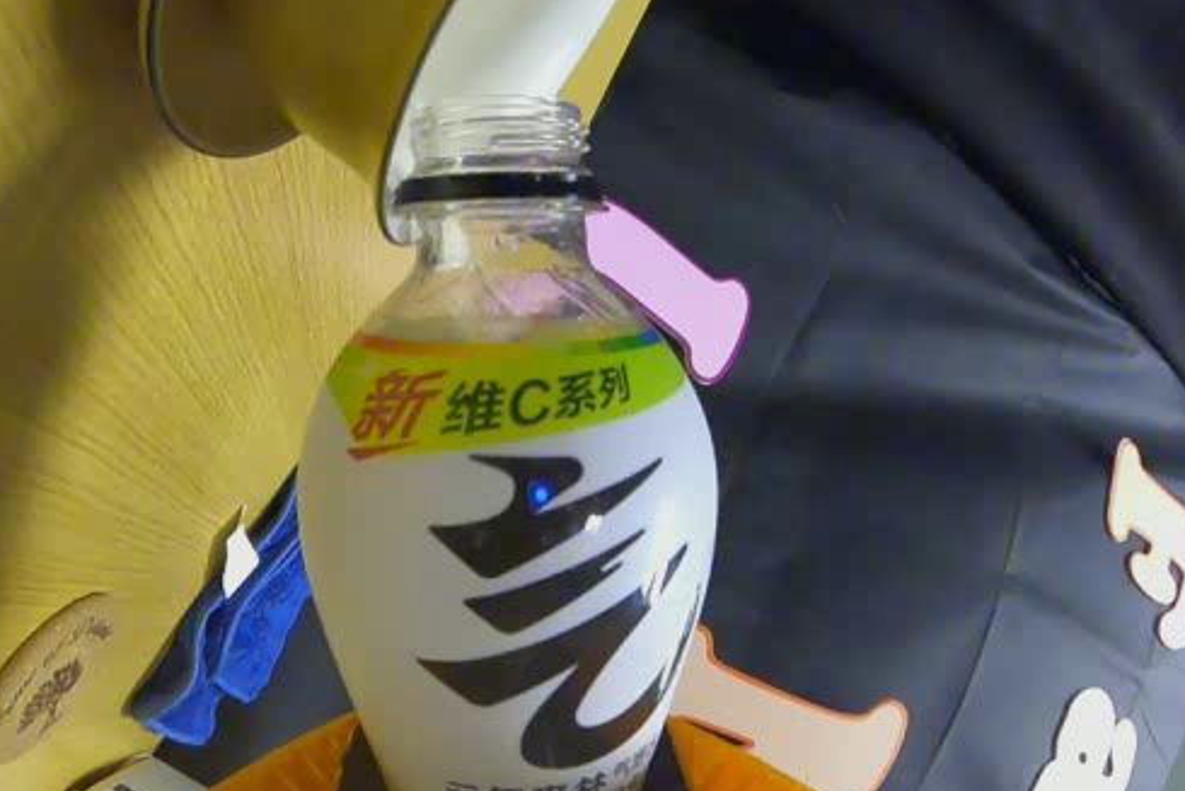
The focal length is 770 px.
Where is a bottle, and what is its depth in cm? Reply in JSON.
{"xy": [504, 475], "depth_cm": 8.3}
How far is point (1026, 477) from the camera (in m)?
0.748
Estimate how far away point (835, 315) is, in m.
0.787
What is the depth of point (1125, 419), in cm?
76.6
